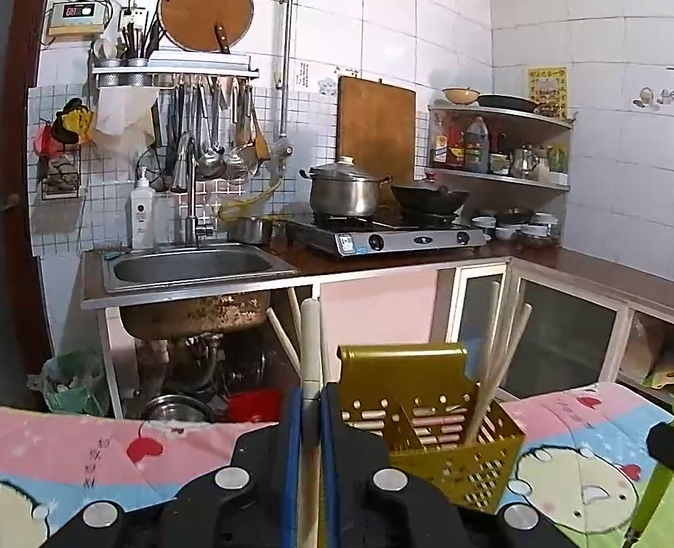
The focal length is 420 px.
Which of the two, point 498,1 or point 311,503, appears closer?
point 311,503

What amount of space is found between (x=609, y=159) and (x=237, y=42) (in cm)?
175.1

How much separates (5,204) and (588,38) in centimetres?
267.7

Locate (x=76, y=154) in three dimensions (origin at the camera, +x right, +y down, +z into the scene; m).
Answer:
(-0.850, -0.409, 1.167)

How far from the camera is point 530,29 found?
1.91m

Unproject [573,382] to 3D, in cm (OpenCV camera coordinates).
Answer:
(93.3, 41.0, 142.8)

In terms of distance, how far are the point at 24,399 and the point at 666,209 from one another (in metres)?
2.85

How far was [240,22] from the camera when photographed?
1387 millimetres

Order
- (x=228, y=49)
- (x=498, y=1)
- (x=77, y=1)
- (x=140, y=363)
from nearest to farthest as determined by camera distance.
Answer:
(x=77, y=1) < (x=228, y=49) < (x=140, y=363) < (x=498, y=1)

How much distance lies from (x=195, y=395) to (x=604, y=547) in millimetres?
1280

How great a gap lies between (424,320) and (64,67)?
159.9 centimetres

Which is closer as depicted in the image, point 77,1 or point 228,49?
point 77,1

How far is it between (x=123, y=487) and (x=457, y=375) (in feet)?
1.07

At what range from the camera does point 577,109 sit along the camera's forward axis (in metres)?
1.80

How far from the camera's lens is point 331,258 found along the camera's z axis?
4.341ft

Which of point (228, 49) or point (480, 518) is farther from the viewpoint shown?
point (228, 49)

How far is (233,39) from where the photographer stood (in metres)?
1.39

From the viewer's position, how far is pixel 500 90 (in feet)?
7.15

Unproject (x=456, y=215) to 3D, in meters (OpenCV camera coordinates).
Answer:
(0.487, -0.241, 1.668)

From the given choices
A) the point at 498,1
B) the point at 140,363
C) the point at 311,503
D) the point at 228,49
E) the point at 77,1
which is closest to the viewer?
the point at 311,503

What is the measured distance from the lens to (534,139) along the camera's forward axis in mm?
1958

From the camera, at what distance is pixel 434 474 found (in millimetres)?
262

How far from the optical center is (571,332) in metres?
1.43
